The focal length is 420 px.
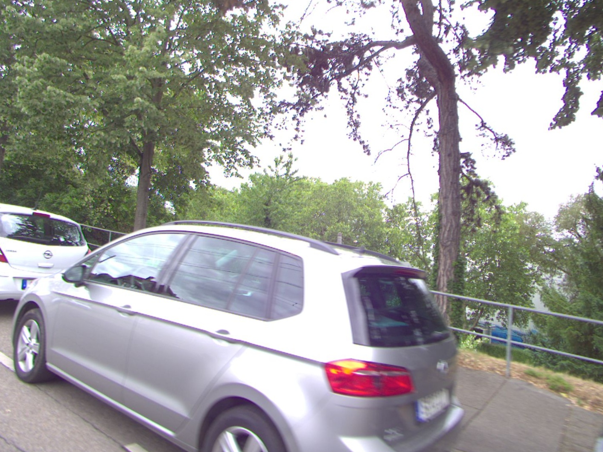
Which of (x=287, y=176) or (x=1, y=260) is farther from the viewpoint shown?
(x=287, y=176)

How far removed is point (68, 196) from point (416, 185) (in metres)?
20.9

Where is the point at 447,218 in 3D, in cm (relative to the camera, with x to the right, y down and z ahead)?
(341, -17, 965)

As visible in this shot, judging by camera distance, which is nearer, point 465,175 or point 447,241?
point 447,241

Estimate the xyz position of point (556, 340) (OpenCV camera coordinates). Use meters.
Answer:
(9.65, 4.17, 15.39)

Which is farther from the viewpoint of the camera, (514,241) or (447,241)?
(514,241)

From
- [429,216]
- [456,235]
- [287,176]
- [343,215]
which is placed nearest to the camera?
[456,235]

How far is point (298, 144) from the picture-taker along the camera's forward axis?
15631 mm

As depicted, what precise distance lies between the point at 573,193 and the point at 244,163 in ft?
114

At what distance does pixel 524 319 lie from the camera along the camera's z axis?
42210 mm

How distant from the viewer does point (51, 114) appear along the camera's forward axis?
872cm

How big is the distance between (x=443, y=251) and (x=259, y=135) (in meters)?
8.72

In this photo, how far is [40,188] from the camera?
1024 inches

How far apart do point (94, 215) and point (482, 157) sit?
885 inches

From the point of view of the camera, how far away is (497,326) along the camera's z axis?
175 ft

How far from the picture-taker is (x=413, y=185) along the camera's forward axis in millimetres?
12991

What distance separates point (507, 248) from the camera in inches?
1409

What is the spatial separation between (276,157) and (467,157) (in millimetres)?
14358

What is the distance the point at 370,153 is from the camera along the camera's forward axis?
52.7 ft

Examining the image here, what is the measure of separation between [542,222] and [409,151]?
97.4 feet

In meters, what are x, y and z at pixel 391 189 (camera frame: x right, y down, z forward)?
(2.93, -1.12, 13.47)

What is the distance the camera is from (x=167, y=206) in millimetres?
29458

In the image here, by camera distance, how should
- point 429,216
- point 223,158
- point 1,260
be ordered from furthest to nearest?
1. point 429,216
2. point 223,158
3. point 1,260
